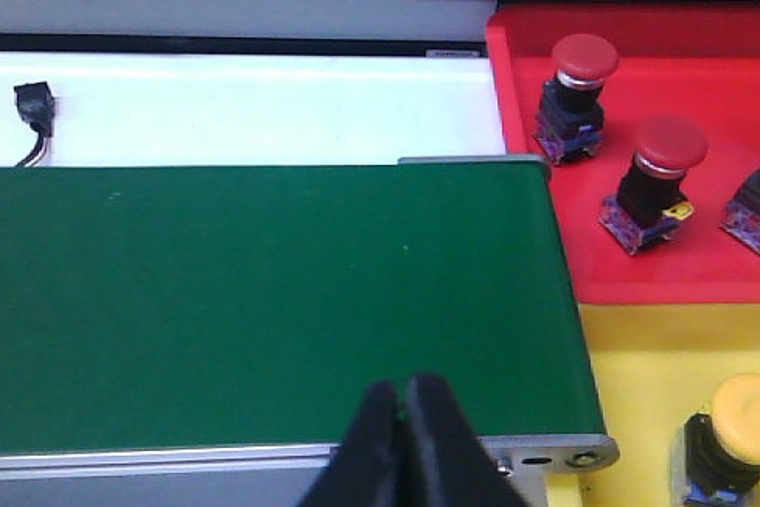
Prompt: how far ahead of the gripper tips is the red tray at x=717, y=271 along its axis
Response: 304 millimetres

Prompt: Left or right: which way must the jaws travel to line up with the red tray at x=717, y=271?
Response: Right

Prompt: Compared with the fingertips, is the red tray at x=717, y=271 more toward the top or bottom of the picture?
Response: Top

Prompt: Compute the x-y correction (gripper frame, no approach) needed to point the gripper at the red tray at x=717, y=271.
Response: Right by 174 millimetres; down by 105 millimetres

